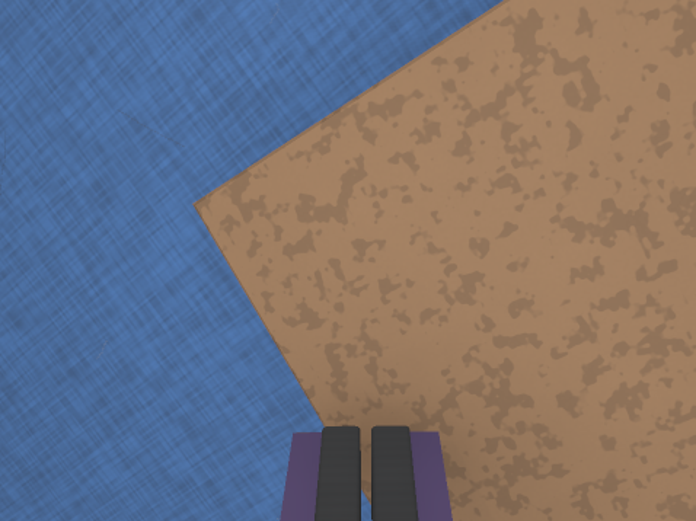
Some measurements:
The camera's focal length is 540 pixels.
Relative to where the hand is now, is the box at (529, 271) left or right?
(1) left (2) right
2
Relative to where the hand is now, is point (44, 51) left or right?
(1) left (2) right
1
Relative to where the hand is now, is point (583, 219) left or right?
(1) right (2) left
1
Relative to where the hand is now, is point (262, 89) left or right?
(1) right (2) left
2
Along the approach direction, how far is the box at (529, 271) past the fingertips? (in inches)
0.5 in
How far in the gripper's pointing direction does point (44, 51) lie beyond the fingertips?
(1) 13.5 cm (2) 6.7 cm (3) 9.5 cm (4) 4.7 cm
3
